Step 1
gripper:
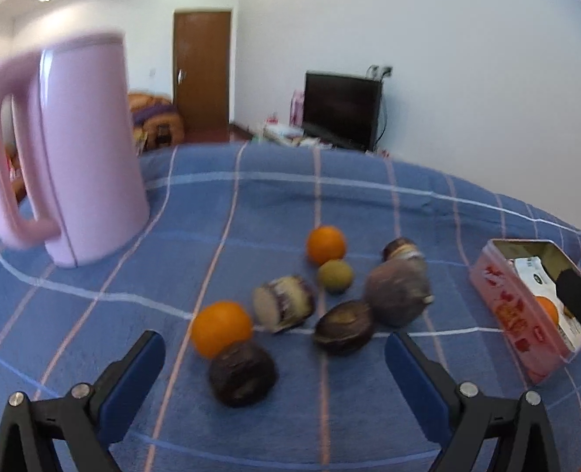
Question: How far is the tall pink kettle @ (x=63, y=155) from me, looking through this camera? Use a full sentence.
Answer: Looking through the camera, the tall pink kettle @ (x=63, y=155) is about 153 mm away.

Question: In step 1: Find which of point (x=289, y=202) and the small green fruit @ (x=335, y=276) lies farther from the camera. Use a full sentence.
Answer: Comparing point (x=289, y=202) with the small green fruit @ (x=335, y=276), the object at greater depth is point (x=289, y=202).

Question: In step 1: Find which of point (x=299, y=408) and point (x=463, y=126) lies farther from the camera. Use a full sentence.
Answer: Seen from the camera, of point (x=299, y=408) and point (x=463, y=126) the further one is point (x=463, y=126).

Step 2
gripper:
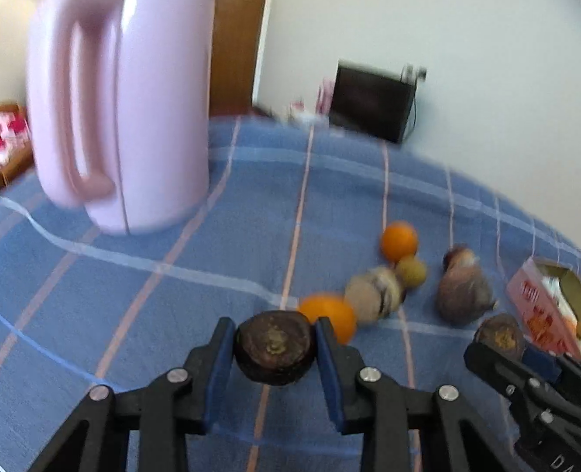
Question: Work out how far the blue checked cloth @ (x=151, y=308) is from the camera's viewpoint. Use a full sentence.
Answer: The photo places the blue checked cloth @ (x=151, y=308) at a depth of 145 mm.

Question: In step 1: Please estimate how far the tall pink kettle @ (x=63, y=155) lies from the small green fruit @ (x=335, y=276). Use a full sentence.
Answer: In the real scene, the tall pink kettle @ (x=63, y=155) and the small green fruit @ (x=335, y=276) are separated by 246 mm, point to point.

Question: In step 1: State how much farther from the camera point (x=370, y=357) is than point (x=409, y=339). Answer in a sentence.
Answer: The depth of point (x=370, y=357) minus the depth of point (x=409, y=339) comes out to 67 mm.

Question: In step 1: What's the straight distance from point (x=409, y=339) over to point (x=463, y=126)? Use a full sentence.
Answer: Measured point to point, point (x=409, y=339) and point (x=463, y=126) are 1371 mm apart.

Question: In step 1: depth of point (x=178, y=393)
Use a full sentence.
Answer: Seen from the camera, point (x=178, y=393) lies at a depth of 124 mm.

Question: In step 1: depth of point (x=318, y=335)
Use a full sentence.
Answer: Relative to the camera, point (x=318, y=335) sits at a depth of 156 mm.

